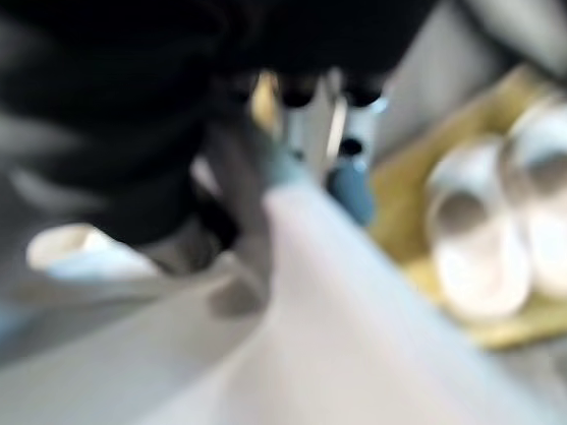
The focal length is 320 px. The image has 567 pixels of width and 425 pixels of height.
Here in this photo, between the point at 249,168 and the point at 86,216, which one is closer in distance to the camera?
the point at 86,216

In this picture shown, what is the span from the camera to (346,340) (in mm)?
78

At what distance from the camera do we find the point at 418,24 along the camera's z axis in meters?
0.081

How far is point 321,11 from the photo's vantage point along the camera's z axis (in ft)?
0.225

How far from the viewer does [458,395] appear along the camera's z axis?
6.4 centimetres

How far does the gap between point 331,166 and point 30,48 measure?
0.347 ft

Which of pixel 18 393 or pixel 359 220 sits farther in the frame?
pixel 359 220

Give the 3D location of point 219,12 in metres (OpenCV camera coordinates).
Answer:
(-0.011, -0.034, 0.057)

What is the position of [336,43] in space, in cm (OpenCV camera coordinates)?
(1.2, -3.9, 7.7)

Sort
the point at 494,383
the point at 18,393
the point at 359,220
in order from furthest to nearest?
the point at 359,220 → the point at 18,393 → the point at 494,383

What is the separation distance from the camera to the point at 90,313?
0.108 m

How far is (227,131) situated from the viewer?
10.7cm

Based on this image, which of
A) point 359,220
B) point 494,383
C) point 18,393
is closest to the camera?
point 494,383

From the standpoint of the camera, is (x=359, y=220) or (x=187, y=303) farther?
(x=359, y=220)

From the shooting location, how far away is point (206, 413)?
92 mm

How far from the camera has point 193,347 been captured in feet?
0.334

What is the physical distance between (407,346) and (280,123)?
98 millimetres

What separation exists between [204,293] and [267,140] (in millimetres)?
58

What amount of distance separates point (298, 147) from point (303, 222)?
67 mm

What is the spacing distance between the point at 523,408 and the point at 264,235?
0.072 m

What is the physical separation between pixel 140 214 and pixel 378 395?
0.231ft

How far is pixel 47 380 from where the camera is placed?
93 mm

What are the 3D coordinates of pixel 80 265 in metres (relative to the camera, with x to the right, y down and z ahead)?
(-0.072, 0.019, 0.112)
